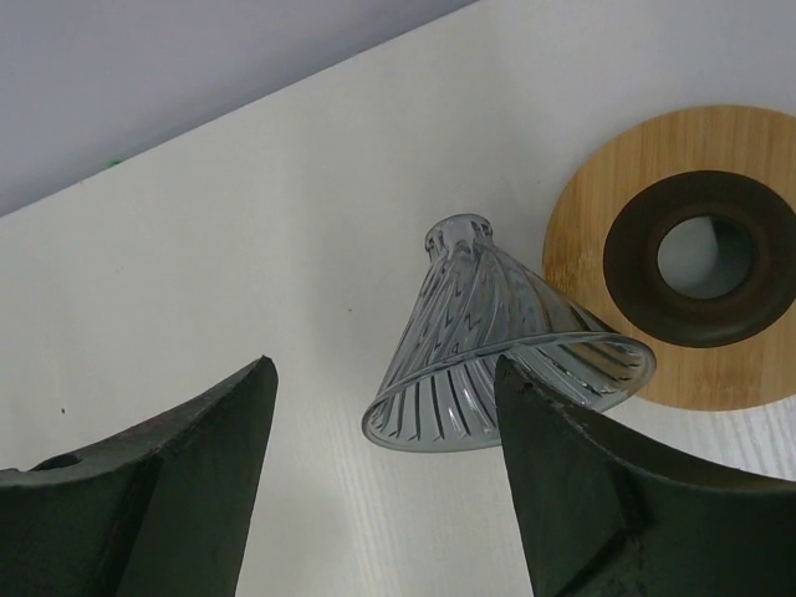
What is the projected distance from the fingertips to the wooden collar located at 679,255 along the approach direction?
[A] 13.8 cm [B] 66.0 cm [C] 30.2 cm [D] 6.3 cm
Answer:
[D]
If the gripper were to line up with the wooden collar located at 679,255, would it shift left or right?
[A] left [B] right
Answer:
[B]
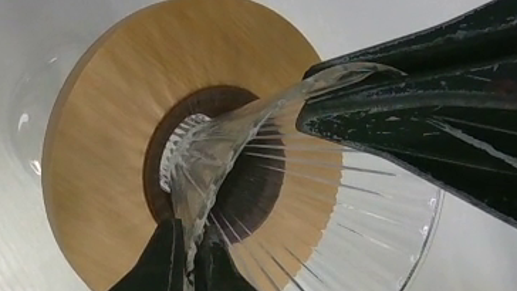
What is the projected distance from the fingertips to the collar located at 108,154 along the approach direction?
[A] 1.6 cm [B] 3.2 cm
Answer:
[B]
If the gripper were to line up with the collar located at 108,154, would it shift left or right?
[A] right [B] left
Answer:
[B]
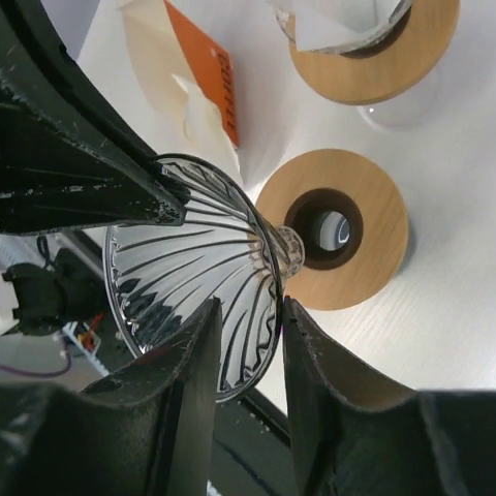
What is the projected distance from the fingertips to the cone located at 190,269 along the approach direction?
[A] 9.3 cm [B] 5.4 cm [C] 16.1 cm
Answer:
[B]
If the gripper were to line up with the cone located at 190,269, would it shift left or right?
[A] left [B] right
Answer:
[A]
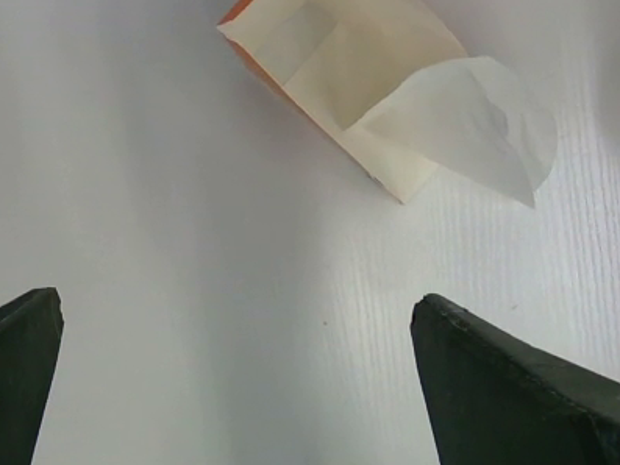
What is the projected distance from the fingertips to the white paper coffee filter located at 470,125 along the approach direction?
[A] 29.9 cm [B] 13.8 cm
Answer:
[B]
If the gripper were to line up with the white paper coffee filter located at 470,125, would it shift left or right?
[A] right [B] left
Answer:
[A]
